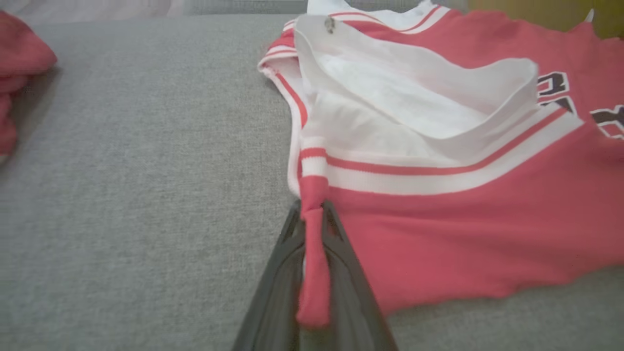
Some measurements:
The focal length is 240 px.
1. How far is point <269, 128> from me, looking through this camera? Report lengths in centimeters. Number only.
13.2
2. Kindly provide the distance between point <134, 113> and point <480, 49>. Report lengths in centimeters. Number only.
25.4
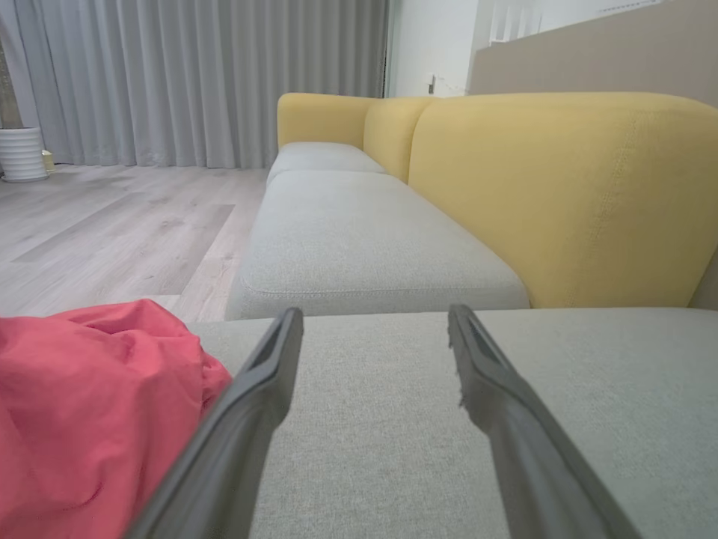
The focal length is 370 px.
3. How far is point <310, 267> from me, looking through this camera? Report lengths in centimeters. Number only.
64.9
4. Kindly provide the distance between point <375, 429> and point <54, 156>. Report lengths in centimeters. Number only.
417.3
